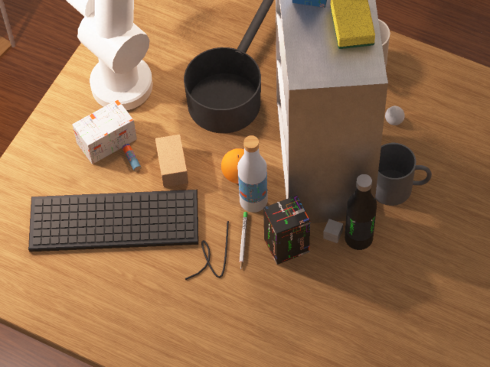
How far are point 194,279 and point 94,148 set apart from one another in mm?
370

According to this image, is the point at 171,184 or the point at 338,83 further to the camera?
the point at 171,184

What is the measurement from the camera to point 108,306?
279.3cm

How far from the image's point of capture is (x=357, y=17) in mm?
2502

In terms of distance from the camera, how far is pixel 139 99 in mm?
3030

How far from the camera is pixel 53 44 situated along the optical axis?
4.136 meters

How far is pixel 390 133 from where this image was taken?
117.98 inches

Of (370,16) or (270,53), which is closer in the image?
(370,16)

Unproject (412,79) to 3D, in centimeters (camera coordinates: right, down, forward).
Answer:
(37.8, -23.5, 307.0)

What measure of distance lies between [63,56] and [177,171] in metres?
1.327

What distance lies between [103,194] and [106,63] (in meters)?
0.282

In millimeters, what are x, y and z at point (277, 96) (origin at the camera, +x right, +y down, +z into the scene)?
(72, -193, 3013)

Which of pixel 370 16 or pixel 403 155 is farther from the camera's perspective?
pixel 403 155

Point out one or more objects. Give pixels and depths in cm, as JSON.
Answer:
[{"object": "keyboard", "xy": [113, 220], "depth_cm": 288.3}, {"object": "bottle", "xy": [360, 215], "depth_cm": 272.6}]

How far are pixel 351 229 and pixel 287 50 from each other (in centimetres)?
46.5

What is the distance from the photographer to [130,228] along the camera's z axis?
9.414 ft

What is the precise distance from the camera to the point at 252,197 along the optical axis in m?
2.848

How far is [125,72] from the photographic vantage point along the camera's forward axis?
2938 millimetres
